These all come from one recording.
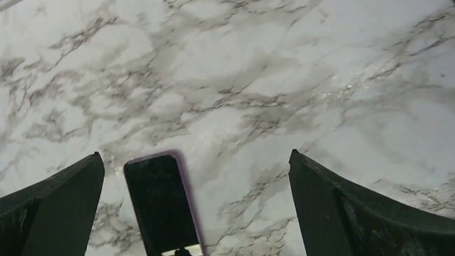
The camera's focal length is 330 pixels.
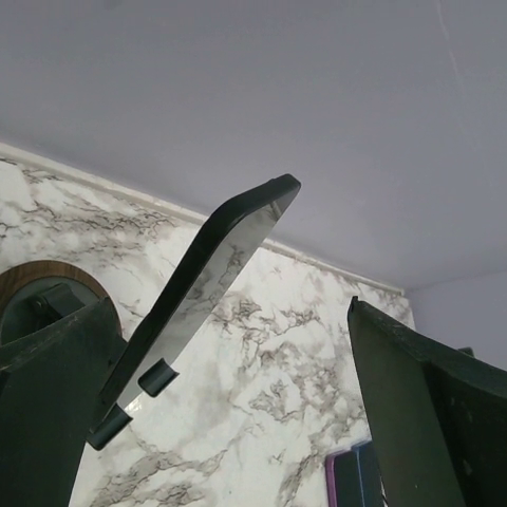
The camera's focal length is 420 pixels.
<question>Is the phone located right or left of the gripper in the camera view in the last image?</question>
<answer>right</answer>
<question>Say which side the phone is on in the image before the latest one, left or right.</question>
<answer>left</answer>
